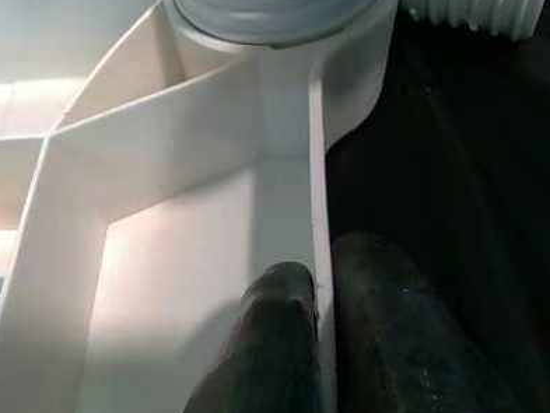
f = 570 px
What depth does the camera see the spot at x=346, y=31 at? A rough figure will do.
13 cm
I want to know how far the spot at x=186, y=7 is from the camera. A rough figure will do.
14 cm
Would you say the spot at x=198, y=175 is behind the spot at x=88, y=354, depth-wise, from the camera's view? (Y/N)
Y
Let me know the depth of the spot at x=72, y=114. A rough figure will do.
14 cm
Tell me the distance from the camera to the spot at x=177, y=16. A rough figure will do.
14 cm
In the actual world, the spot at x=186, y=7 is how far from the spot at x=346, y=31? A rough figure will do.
4 cm
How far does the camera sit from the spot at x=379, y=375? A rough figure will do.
6 cm
